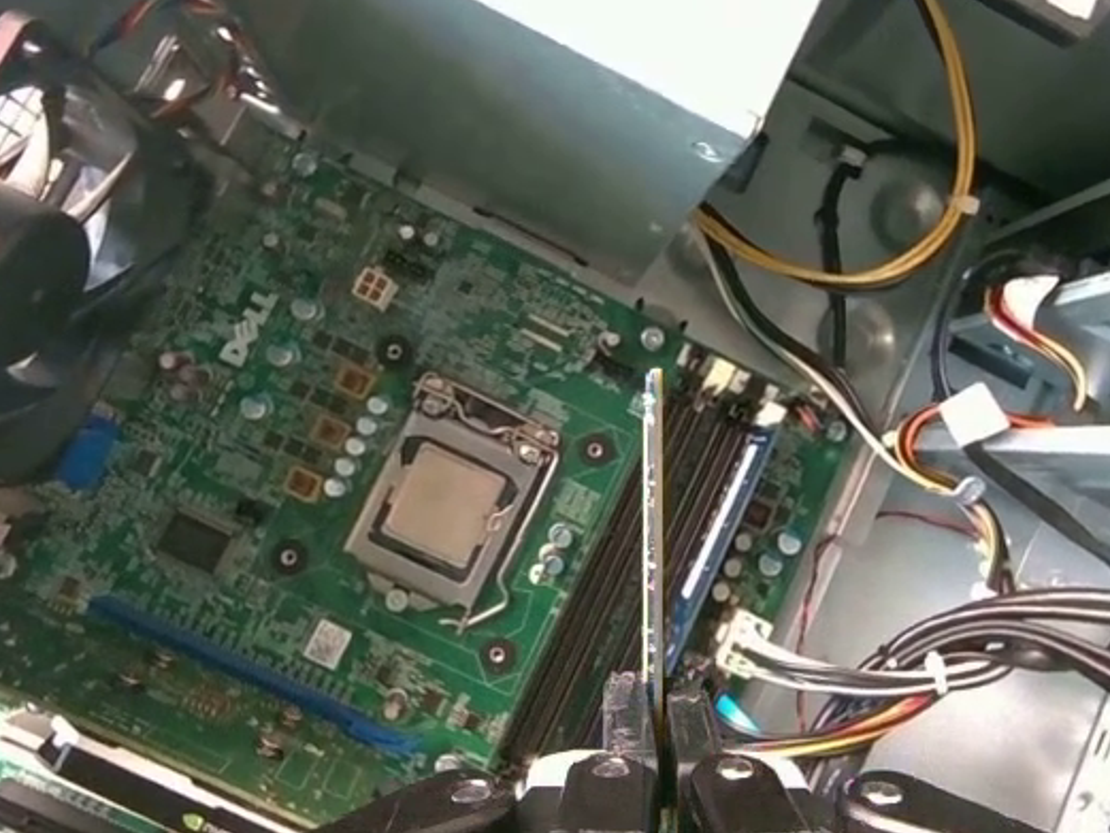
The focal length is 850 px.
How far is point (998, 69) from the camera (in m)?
0.253
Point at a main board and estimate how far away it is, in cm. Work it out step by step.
Position in the image: (354, 459)
Opposite edges: (241, 800), (517, 248)
Size in pixels = sqrt((517 - 241)**2 + (800 - 248)**2) = 617 px
Real size ~ 18.2 cm
Depth = focal length * real size / size in pixels = 850 * 18.2 / 617 = 25.1 cm
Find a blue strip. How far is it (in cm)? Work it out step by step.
Position in the image: (107, 608)
Opposite edges: (92, 599), (412, 751)
Size in pixels = sqrt((412 - 92)**2 + (751 - 599)**2) = 354 px
Real size ~ 11.0 cm
Depth = focal length * real size / size in pixels = 850 * 11.0 / 354 = 26.4 cm
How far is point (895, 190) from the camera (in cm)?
31.9
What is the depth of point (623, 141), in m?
0.182
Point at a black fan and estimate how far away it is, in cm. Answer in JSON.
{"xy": [64, 199], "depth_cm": 18.6}
